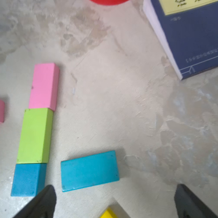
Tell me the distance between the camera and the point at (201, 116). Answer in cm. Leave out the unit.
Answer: 17.6
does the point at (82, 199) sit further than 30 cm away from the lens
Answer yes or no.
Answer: No
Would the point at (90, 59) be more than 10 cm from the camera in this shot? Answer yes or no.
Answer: Yes
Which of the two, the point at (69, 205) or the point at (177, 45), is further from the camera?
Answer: point at (177, 45)
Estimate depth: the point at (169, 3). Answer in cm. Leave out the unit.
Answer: 20.9
